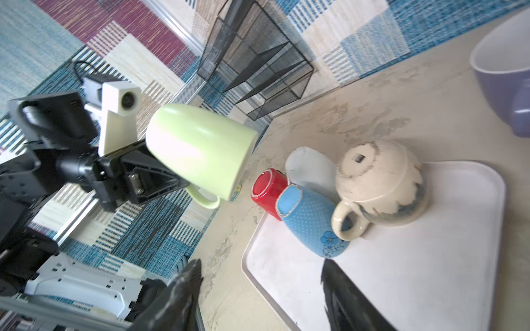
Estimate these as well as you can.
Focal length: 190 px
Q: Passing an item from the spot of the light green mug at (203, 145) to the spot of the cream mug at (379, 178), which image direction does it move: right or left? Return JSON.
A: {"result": "right"}
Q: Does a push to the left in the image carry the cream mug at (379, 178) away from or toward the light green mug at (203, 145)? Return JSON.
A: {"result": "toward"}
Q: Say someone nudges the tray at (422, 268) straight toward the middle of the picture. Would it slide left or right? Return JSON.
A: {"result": "left"}
